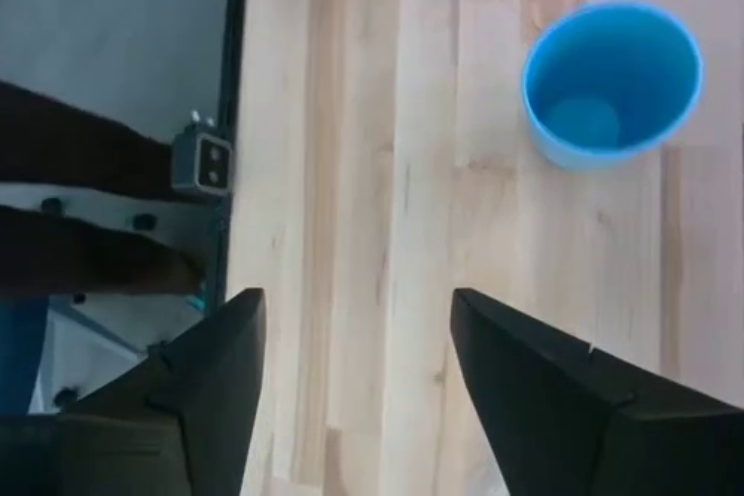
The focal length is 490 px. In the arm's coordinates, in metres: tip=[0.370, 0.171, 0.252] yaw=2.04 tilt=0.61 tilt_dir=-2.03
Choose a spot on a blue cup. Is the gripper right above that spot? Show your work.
Blue cup: pixel (613, 63)
Where the gripper would land: (480, 294)
Offset right in the picture ≈ 0.086 m
Offset up in the picture ≈ 0.137 m
Picture right, in the arm's axes = (cos(yaw), sin(yaw)) = (cos(2.04), sin(2.04)) = (-0.452, 0.892)
Picture up, in the arm's axes = (-sin(yaw), cos(yaw)) = (-0.892, -0.452)
Move = offset right × picture right + offset up × picture up = 0.086 × (-0.452, 0.892) + 0.137 × (-0.892, -0.452) = (-0.161, 0.015) m
Target = tip + move = (0.370, 0.171) + (-0.161, 0.015) = (0.209, 0.186) m
Length of the move = √((-0.161)² + 0.015²) = 0.162 m
Lined up (within 0.02 m)? 0.162 ≥ 0.02, so no
